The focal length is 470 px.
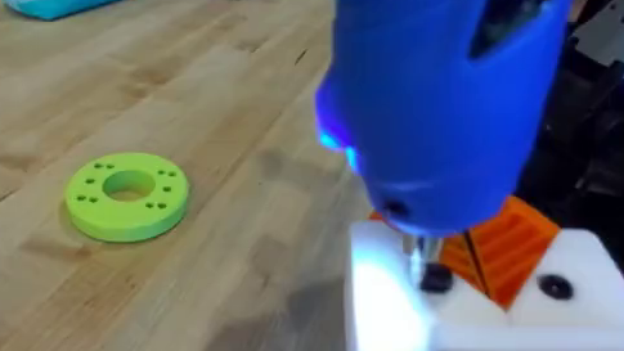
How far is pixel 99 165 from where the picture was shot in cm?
38.3

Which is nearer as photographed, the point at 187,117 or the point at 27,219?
the point at 27,219

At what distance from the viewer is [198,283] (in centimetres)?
33.3

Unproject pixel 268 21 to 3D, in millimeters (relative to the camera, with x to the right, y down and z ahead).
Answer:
(-68, -241, 728)

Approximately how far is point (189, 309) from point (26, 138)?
23.4 cm

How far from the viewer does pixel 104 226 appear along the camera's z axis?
0.334m

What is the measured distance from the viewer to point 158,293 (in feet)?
1.054

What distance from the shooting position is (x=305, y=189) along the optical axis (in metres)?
0.431

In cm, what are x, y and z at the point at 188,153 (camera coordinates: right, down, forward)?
(-11.5, -2.1, 44.2)

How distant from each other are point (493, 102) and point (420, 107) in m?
0.012

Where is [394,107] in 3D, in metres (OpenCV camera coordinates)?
(0.013, -0.011, 0.076)

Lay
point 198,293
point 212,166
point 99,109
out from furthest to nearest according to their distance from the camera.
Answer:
point 99,109, point 212,166, point 198,293

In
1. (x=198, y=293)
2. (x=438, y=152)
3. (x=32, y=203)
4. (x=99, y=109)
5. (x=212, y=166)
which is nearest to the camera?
(x=438, y=152)

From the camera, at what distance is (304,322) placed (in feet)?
1.060

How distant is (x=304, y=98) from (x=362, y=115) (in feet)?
1.607

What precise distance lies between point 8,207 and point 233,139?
0.644ft

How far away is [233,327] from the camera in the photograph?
31.1cm

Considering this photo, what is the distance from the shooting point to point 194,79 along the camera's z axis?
55.1 centimetres

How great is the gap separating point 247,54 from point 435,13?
1.910 ft

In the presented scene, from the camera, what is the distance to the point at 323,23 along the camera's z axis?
761mm

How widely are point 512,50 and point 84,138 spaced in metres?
0.436

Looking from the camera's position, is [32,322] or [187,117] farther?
[187,117]

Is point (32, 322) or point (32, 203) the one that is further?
point (32, 203)
